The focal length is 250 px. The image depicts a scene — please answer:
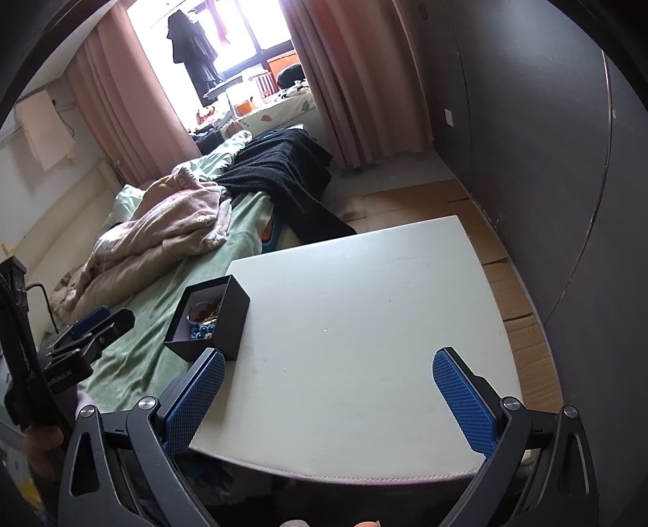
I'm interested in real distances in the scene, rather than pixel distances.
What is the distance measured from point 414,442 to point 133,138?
8.217 feet

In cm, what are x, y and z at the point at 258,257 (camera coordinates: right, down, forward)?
(-13.5, -4.2, 47.3)

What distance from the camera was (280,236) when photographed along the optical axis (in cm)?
84.2

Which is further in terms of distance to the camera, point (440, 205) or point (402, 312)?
point (440, 205)

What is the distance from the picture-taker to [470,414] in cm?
6.9

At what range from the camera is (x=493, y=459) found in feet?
0.132

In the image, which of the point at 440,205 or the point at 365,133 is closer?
the point at 440,205

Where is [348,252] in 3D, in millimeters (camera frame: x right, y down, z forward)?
(34, -42, 397)

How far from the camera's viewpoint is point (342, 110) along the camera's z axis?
1.286m

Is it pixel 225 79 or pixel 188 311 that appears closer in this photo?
pixel 188 311

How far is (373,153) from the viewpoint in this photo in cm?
152.6

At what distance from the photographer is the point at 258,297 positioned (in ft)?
1.299

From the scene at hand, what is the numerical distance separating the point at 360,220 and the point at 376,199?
0.648 feet

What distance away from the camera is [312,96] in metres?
1.339

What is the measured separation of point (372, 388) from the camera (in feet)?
0.786

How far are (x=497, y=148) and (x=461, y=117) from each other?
1.100 feet

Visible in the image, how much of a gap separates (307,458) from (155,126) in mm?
2237

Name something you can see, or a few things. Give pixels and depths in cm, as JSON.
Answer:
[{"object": "box", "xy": [227, 320], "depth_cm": 32.4}]
